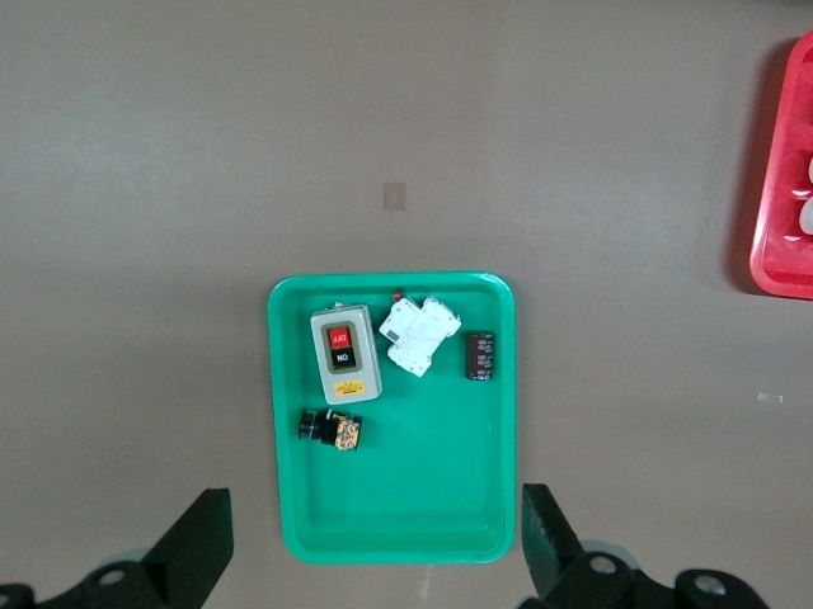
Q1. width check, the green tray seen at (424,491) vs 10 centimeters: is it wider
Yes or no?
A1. yes

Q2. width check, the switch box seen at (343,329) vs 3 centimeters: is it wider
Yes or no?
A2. yes

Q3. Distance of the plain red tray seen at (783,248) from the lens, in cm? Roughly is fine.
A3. 51 centimeters

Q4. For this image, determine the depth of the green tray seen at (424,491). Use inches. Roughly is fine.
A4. 23 inches

